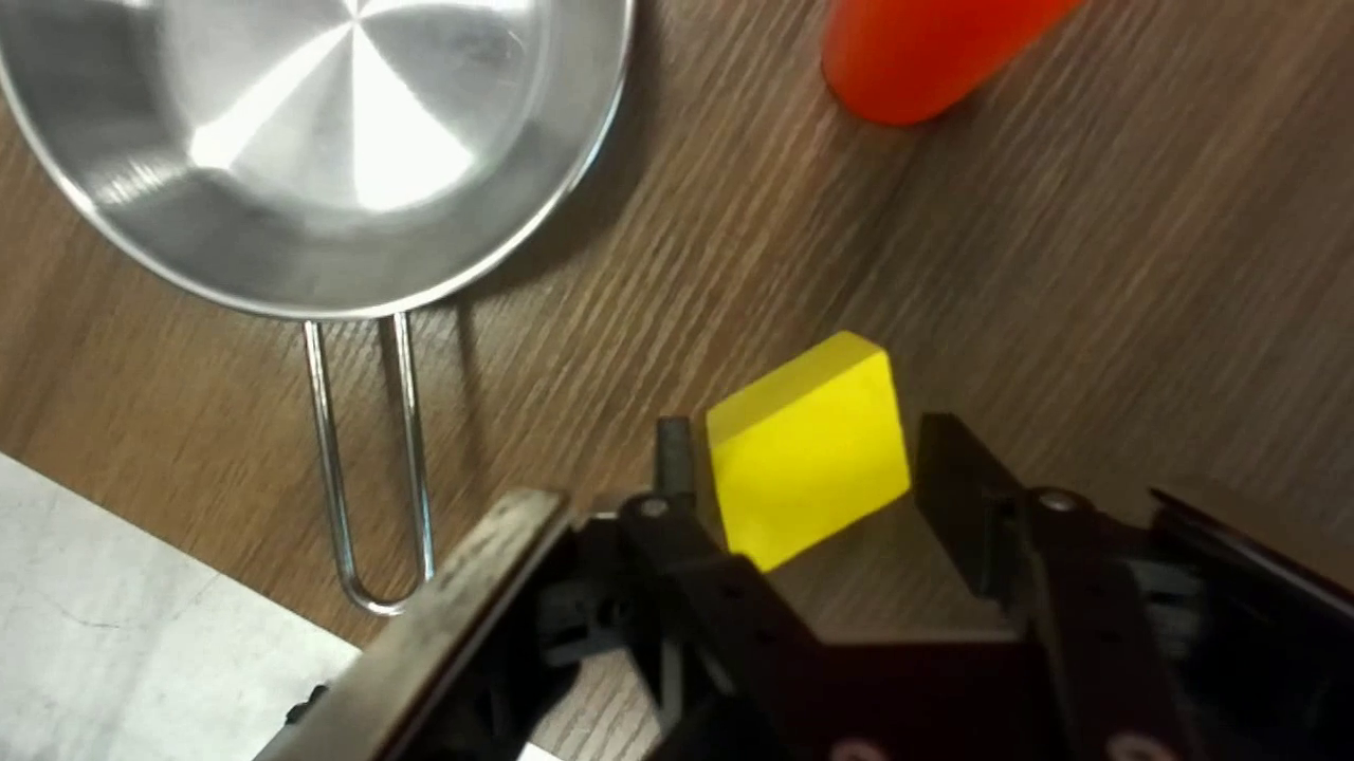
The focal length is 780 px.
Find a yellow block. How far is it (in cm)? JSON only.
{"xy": [806, 429], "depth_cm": 15.7}
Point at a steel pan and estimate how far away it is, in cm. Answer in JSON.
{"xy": [317, 151], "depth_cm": 18.8}
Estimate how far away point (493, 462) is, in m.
0.200
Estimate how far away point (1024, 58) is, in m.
0.181
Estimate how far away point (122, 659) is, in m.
0.790
